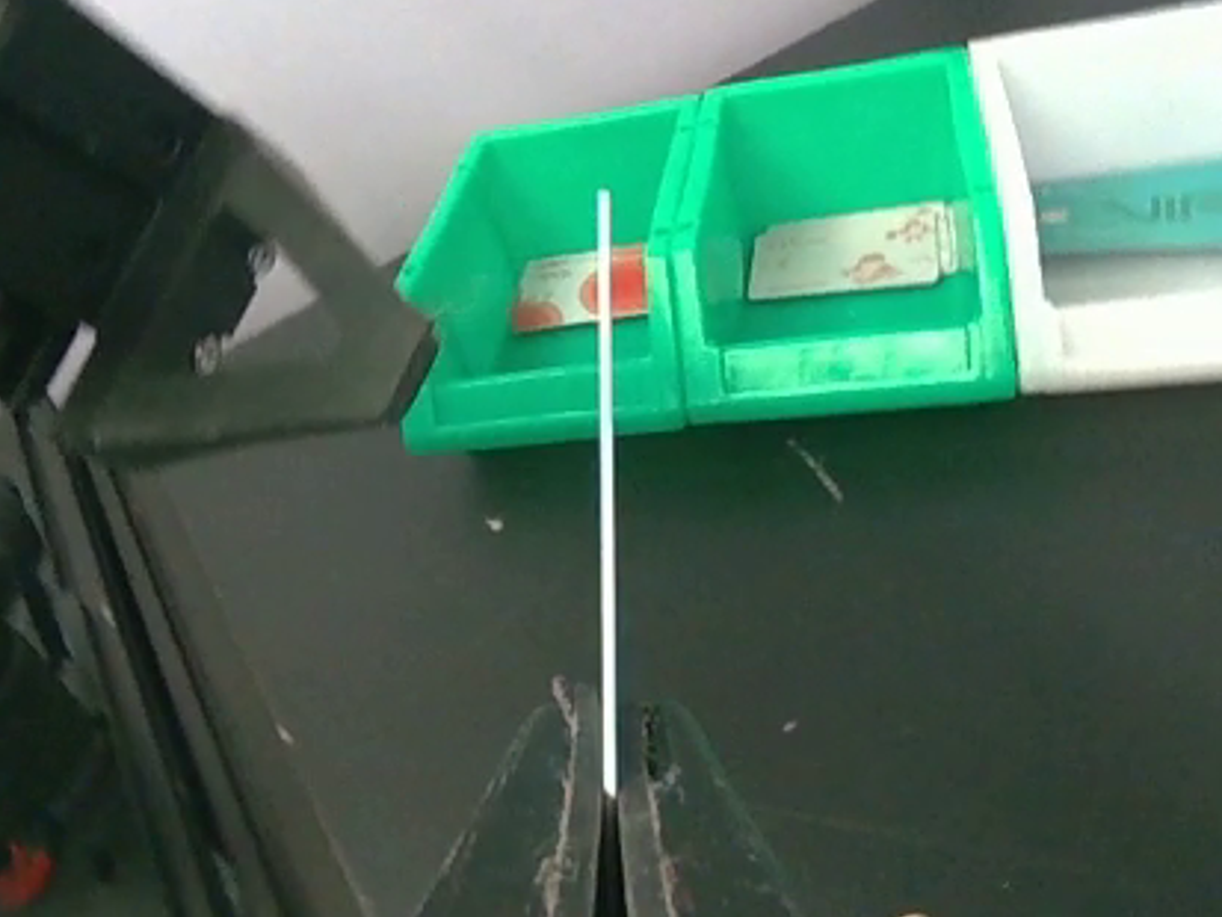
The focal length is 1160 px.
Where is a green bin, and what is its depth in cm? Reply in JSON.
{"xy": [889, 131], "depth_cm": 53.5}
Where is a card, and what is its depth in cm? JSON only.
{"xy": [874, 249], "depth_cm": 53.5}
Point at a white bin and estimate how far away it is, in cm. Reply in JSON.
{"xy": [1190, 81], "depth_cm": 49.7}
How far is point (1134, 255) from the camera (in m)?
0.483
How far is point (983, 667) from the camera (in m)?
0.356
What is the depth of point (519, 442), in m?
0.484
